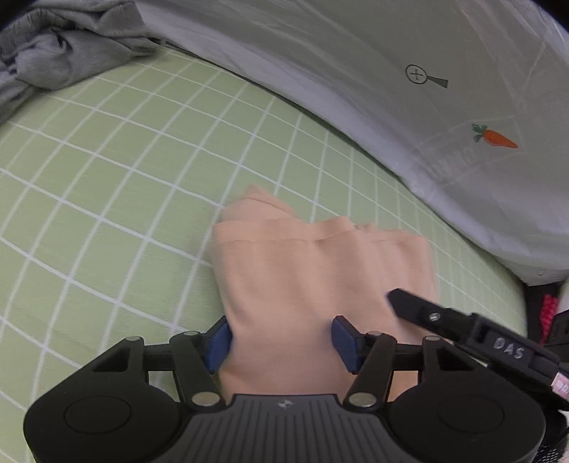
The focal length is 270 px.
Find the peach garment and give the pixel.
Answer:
[319, 285]

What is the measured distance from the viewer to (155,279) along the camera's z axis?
0.158 m

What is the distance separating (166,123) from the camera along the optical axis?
20.0 centimetres

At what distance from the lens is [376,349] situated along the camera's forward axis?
3.44 inches

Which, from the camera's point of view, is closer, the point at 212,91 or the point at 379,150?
the point at 212,91

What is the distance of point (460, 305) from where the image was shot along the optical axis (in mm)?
323

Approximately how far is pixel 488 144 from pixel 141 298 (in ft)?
1.426

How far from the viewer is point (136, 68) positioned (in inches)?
8.05

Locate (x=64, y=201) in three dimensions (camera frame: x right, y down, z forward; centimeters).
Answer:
(-15.7, -4.1, 13.9)

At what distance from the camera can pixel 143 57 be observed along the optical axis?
0.699ft

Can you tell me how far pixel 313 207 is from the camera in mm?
242

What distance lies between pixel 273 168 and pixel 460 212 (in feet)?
1.088

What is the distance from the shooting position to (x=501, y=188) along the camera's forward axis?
0.302 m

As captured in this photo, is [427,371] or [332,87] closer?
[427,371]

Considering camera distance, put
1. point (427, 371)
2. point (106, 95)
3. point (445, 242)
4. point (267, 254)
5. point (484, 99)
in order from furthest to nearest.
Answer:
point (445, 242)
point (484, 99)
point (106, 95)
point (267, 254)
point (427, 371)

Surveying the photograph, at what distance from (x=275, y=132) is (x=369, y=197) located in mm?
129

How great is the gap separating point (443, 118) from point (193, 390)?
14.84 inches

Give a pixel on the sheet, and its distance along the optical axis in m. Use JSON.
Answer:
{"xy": [106, 177], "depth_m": 0.160}

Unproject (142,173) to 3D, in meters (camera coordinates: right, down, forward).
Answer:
(-0.108, -0.065, 0.176)
